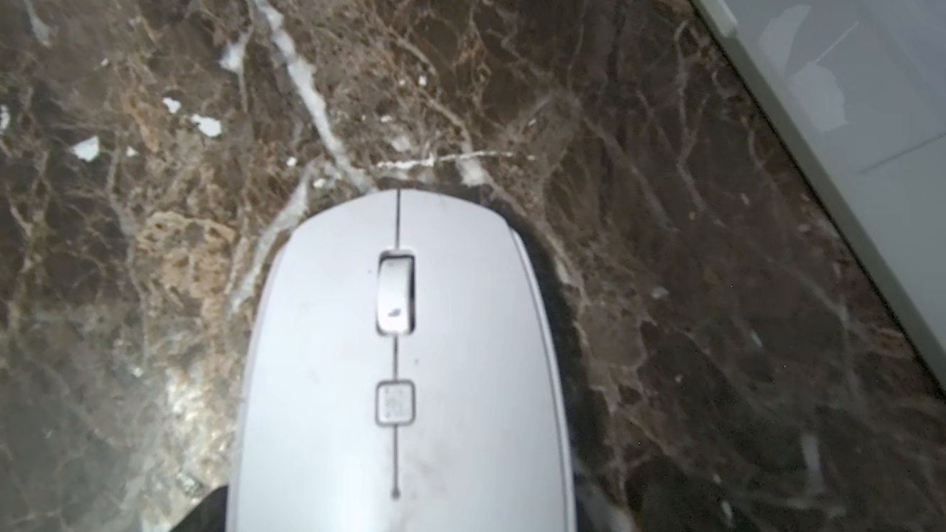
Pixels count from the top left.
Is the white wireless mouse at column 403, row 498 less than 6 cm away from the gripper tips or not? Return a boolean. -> true
